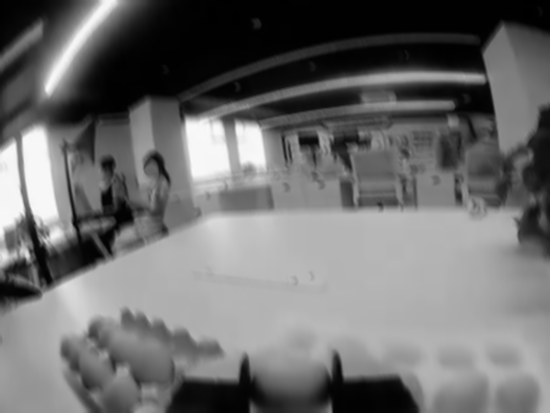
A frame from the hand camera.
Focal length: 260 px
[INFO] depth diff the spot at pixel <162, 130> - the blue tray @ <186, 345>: 380.0 cm.
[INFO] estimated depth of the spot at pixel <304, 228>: 77.3 cm.
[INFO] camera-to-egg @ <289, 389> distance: 8.2 cm.
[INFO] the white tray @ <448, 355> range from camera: 15.9 cm.
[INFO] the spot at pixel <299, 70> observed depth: 417.8 cm.
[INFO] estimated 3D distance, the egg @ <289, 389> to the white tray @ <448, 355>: 17.5 cm.
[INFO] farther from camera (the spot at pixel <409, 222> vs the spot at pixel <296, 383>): The spot at pixel <409, 222>.
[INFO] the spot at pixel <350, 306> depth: 32.5 cm.
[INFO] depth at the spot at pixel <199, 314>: 36.1 cm.
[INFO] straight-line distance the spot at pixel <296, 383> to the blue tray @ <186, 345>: 21.9 cm.
